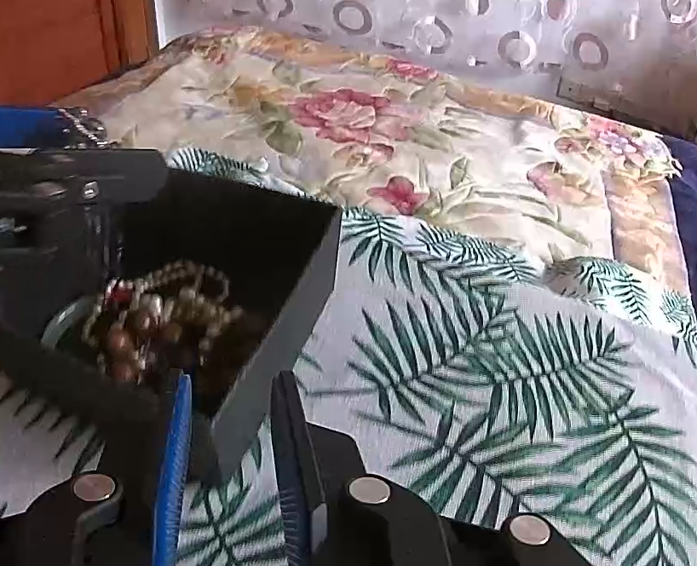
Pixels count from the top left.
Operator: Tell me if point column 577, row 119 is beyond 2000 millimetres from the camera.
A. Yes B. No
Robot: B.
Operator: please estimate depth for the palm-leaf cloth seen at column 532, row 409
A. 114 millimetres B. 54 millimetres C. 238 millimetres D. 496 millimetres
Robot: C.
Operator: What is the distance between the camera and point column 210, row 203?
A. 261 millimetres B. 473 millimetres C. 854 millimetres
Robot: A.
